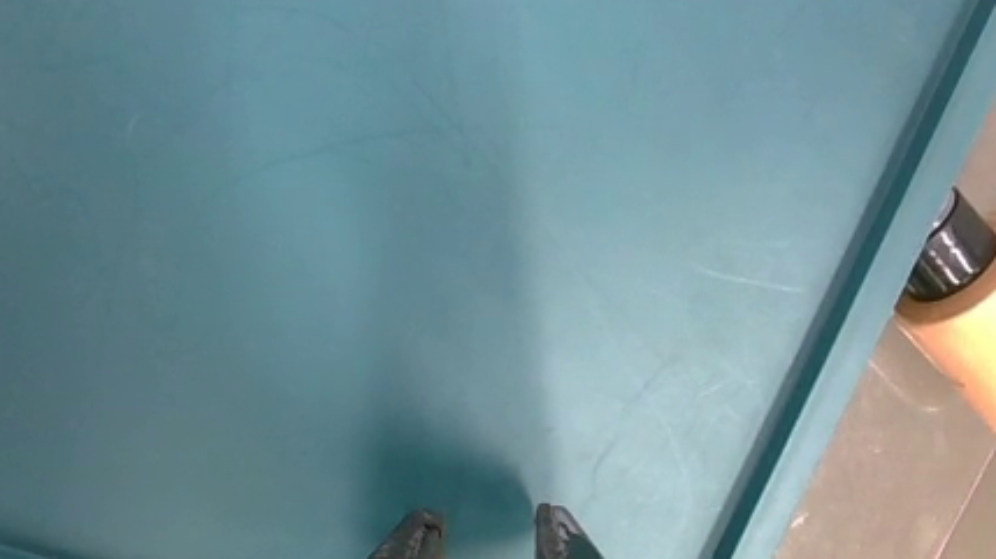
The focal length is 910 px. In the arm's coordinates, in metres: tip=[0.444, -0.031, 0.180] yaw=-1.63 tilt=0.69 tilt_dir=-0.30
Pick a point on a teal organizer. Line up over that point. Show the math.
Teal organizer: pixel (305, 156)
Spot straight below the gripper: (477, 517)
Offset right in the picture ≈ -0.026 m
Offset up in the picture ≈ 0.059 m
Picture right, in the arm's axes = (cos(yaw), sin(yaw)) = (cos(-1.63), sin(-1.63)) = (-0.059, -0.998)
Picture up, in the arm's axes = (-sin(yaw), cos(yaw)) = (0.998, -0.059)
Move = offset right · picture right + offset up · picture up = -0.026 · (-0.059, -0.998) + 0.059 · (0.998, -0.059) = (0.060, 0.022) m
Target = tip + move = (0.444, -0.031) + (0.060, 0.022) = (0.504, -0.009) m
Length of the move = √(0.060² + 0.022²) = 0.064 m
Lined up to begin with (within 0.02 m)? 0.064 ≥ 0.02, so no
